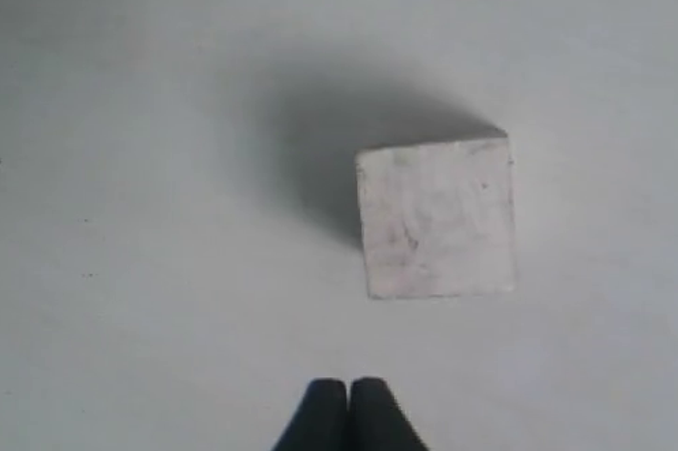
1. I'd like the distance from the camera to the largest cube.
About 0.168 meters
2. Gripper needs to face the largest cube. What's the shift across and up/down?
0.024 meters right and 0.023 meters up
